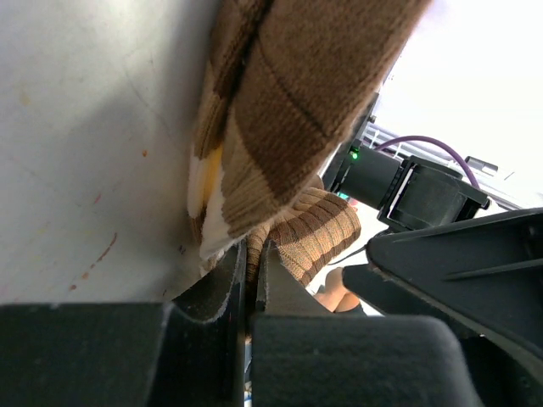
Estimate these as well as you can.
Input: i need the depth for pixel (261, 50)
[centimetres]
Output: 6 cm
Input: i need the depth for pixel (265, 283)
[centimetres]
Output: 9 cm
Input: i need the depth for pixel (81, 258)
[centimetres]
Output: 6 cm
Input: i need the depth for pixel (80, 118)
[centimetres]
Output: 5 cm
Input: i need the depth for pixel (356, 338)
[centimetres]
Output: 3 cm
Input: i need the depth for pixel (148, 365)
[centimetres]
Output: 3 cm
